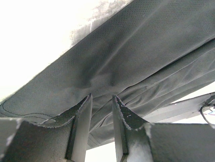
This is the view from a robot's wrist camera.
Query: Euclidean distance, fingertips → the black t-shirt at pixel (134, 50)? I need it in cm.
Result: The Euclidean distance from the gripper fingertips to the black t-shirt at pixel (134, 50) is 6.3 centimetres.
